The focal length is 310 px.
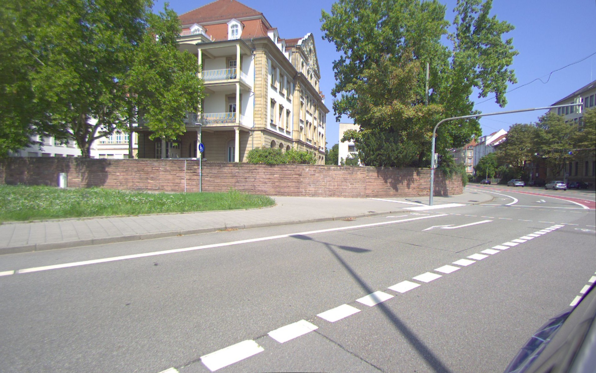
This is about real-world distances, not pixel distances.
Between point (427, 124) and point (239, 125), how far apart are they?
17.6 m

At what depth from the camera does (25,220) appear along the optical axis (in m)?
8.52

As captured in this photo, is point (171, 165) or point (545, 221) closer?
point (545, 221)

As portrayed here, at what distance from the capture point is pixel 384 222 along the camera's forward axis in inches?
438

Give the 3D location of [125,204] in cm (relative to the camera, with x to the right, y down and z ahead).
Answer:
(-574, 72, 1053)

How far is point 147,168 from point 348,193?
14.5 m

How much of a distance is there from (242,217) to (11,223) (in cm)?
631

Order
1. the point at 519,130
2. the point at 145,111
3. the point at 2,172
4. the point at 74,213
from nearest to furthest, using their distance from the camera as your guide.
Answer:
the point at 74,213 < the point at 145,111 < the point at 2,172 < the point at 519,130

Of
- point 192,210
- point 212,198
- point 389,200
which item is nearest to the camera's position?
point 192,210

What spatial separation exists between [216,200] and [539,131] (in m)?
75.5

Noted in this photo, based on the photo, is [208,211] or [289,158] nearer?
[208,211]

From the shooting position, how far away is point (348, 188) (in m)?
22.6

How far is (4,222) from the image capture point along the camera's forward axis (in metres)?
8.24

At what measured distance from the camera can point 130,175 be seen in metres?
22.5

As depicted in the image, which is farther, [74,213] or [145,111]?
[145,111]

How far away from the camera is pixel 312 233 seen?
872 cm

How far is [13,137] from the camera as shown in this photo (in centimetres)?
2747

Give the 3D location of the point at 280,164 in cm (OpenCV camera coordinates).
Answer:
(-92, -125, 2140)

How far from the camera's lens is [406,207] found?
55.5 feet

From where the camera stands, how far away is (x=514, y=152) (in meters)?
77.2

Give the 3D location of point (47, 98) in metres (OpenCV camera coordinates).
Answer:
(-15.01, -4.98, 18.80)

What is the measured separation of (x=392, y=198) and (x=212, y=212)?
14.9 m

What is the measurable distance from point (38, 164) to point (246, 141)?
1816cm
